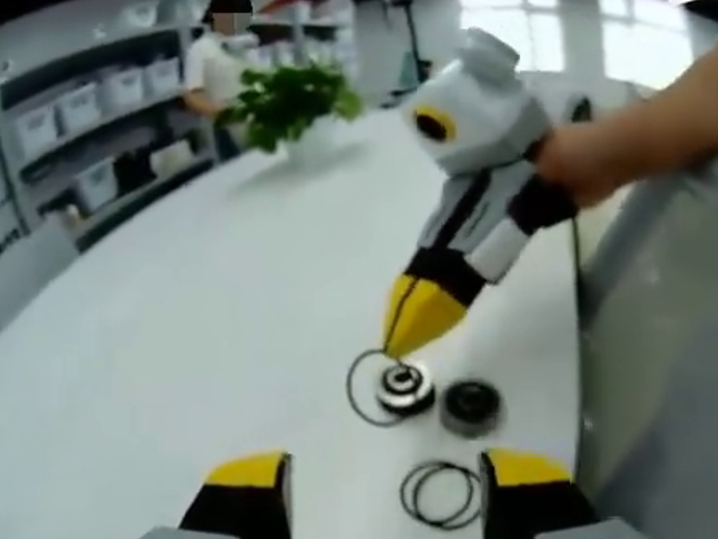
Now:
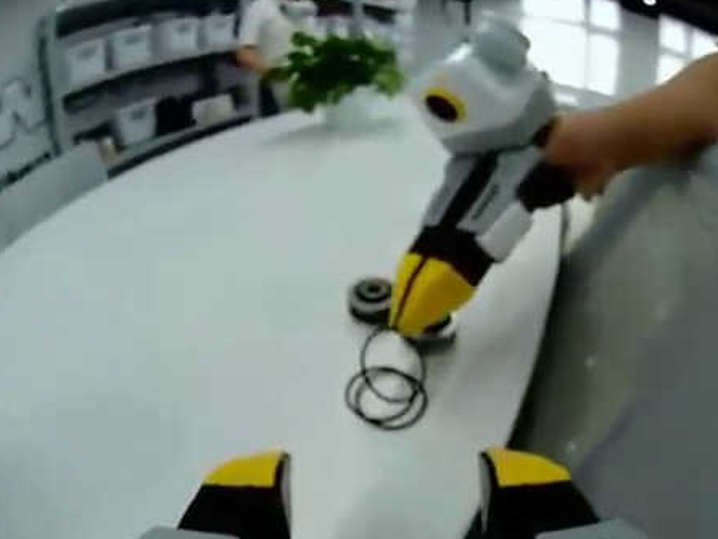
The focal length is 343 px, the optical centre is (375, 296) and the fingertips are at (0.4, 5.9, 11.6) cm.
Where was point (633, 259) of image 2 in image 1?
[655, 278]
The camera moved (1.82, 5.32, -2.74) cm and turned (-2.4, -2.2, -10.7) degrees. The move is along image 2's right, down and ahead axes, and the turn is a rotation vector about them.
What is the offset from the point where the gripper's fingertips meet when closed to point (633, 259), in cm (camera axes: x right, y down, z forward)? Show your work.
In image 1: (655, 278)
Lens distortion: too large to triangulate
Depth by eye ≈ 23.5 cm
Right of the camera ≈ 22.3 cm
Down from the camera ≈ -3.2 cm
Offset = (right, down, depth) − fingertips = (22.3, -3.2, 23.5) − (0.4, 5.9, 11.6) = (21.9, -9.1, 11.9) cm
Between the fingers? no
